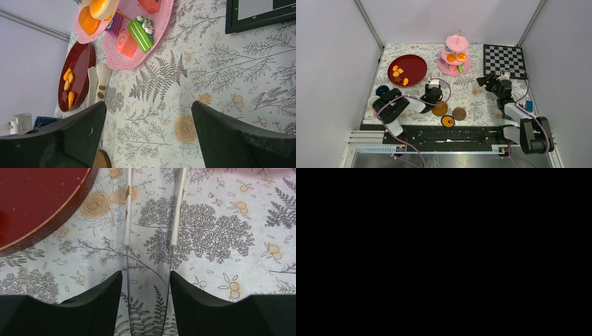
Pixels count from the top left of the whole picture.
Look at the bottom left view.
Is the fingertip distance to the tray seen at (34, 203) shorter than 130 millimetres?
no
